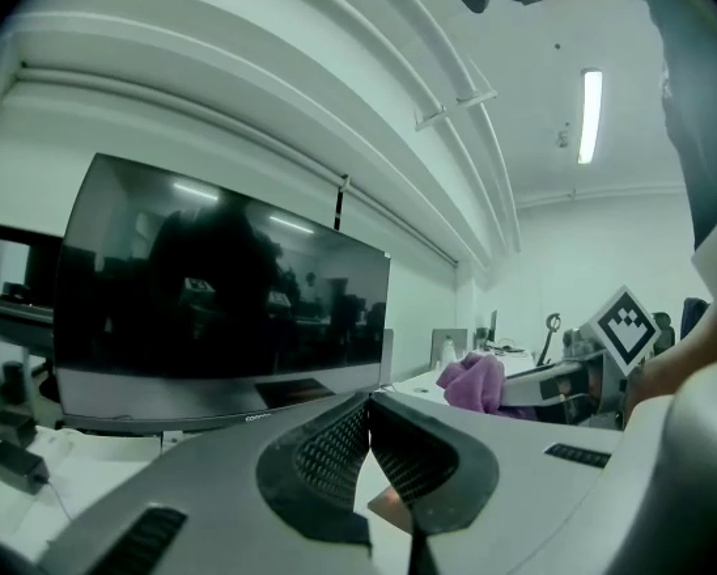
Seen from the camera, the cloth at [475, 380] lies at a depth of 162mm.
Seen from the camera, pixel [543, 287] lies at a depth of 2073mm.
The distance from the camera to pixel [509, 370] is 1020mm.
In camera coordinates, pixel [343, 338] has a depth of 400mm.
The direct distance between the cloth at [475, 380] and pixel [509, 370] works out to 1291mm.
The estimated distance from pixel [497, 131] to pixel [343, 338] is 2642mm.
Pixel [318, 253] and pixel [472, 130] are 2488mm apart.
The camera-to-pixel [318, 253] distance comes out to 365mm.
